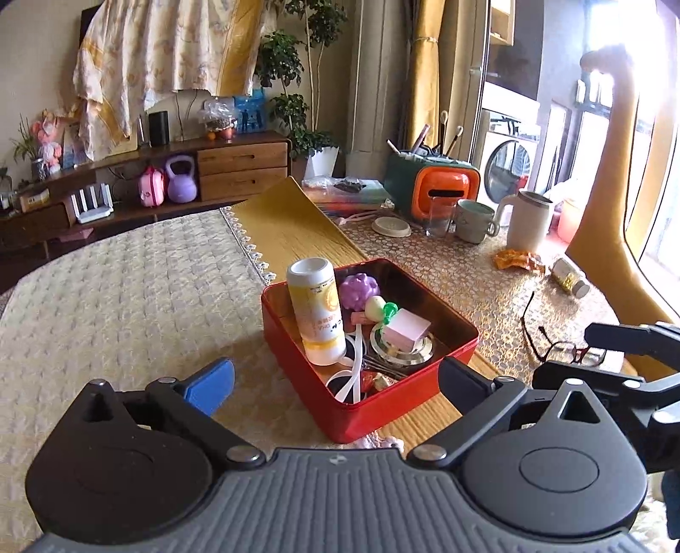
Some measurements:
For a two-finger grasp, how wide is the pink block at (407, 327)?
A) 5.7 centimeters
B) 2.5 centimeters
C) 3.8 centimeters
C

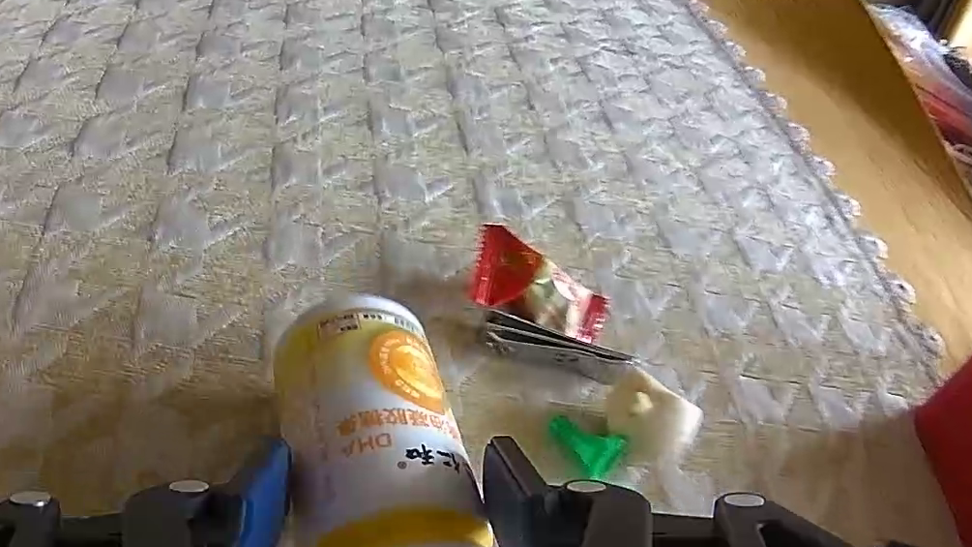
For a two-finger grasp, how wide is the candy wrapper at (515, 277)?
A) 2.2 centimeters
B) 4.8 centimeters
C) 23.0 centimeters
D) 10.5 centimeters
A

